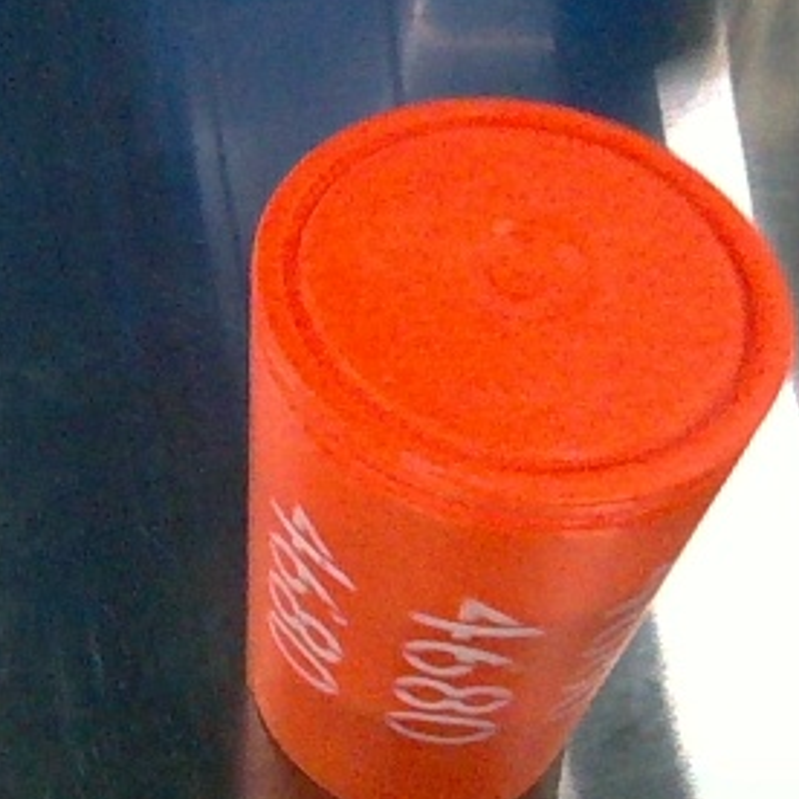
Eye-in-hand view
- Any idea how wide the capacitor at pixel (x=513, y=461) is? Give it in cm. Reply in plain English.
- The estimated width of the capacitor at pixel (x=513, y=461) is 4.4 cm.
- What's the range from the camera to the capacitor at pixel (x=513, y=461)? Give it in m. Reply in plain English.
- The depth of the capacitor at pixel (x=513, y=461) is 0.092 m.
